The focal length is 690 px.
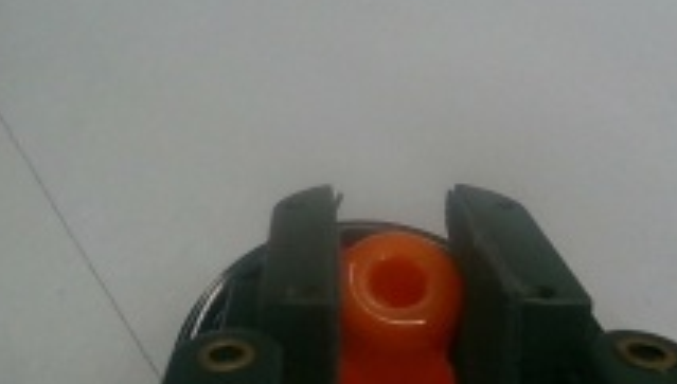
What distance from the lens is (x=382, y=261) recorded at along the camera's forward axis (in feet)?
0.307

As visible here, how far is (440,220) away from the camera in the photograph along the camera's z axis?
15.8 centimetres

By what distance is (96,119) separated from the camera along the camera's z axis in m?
0.181

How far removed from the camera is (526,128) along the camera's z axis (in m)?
0.178

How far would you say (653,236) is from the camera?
0.509 ft

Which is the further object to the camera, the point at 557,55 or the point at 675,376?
the point at 557,55

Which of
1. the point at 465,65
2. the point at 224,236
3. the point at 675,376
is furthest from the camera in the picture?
the point at 465,65

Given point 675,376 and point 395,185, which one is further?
point 395,185

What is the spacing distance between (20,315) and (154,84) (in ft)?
0.243

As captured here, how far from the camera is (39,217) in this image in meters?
0.160

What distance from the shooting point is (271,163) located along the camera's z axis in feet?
0.558

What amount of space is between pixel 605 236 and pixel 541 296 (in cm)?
9.0

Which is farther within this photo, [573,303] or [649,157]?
[649,157]

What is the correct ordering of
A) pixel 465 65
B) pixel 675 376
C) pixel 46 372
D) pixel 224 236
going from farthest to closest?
pixel 465 65, pixel 224 236, pixel 46 372, pixel 675 376

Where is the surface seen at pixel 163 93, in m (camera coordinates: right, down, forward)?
(-0.047, -0.027, 0.187)

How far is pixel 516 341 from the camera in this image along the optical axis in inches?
2.87

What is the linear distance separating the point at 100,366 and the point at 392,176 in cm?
7.8

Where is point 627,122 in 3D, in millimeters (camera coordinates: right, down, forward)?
(75, -18, 179)

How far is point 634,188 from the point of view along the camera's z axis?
165 millimetres

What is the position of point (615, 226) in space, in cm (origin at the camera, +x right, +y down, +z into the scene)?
(6.3, 0.8, 15.7)

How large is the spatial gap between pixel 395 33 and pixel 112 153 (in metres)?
0.087

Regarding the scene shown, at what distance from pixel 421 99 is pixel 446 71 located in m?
0.014

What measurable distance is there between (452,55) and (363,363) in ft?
0.410
